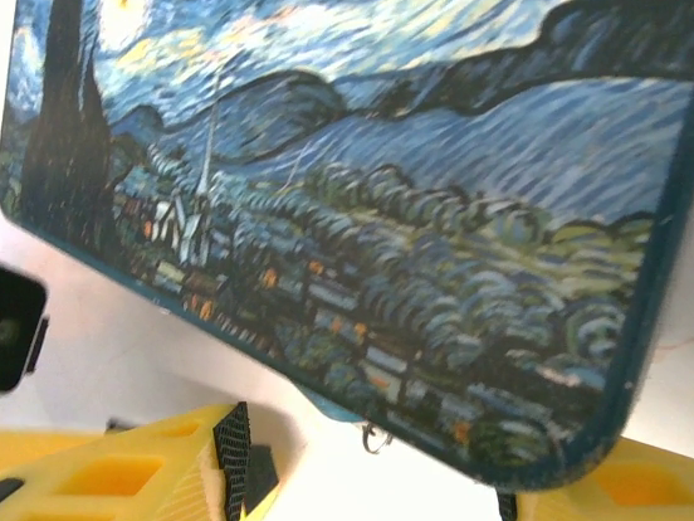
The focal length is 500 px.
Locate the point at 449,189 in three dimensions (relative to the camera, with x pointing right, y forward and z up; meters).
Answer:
(0.013, 0.060, 0.009)

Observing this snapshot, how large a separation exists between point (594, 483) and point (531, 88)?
0.166ft

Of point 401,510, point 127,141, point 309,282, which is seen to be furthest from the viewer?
point 401,510

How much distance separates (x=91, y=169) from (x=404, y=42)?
0.079 meters

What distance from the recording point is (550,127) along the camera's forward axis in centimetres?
5.3

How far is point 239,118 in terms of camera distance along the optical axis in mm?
82

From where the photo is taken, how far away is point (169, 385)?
0.222 meters

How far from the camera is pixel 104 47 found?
0.106 metres

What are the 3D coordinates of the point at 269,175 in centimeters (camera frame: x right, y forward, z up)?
(-1.2, 7.8, 1.3)

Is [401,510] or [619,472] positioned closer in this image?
[619,472]

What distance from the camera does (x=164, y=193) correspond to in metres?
0.094

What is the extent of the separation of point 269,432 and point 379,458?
0.158 ft

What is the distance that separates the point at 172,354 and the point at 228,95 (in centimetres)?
16.3

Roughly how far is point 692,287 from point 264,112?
99 millimetres

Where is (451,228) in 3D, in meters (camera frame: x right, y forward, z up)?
(0.013, 0.060, 0.004)

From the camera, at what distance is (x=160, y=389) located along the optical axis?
22.6 cm

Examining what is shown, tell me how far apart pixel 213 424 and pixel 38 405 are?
0.279 m

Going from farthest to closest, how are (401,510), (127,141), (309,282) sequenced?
(401,510) > (127,141) > (309,282)

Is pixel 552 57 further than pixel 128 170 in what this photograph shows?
No

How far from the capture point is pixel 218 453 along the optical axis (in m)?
0.080

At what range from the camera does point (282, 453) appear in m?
0.181

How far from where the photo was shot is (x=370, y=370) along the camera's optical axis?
0.222 ft

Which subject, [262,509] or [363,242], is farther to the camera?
[262,509]
